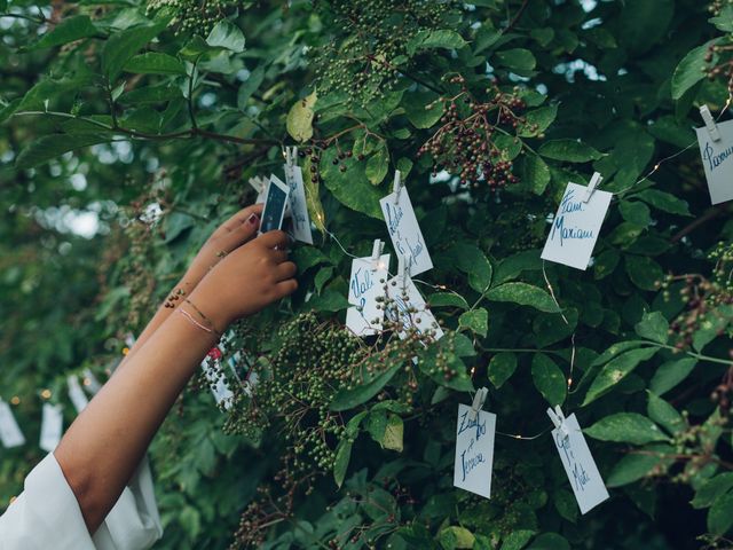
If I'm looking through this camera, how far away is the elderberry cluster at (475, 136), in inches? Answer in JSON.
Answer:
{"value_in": 49.9}
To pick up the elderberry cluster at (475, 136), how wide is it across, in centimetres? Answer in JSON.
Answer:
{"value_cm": 10.3}
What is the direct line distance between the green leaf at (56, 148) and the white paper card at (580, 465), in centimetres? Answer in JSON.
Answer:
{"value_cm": 63.2}
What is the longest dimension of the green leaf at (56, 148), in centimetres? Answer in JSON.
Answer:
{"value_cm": 10.4}
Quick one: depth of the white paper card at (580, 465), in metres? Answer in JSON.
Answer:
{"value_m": 1.239}
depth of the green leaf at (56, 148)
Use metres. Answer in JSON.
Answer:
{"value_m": 1.353}
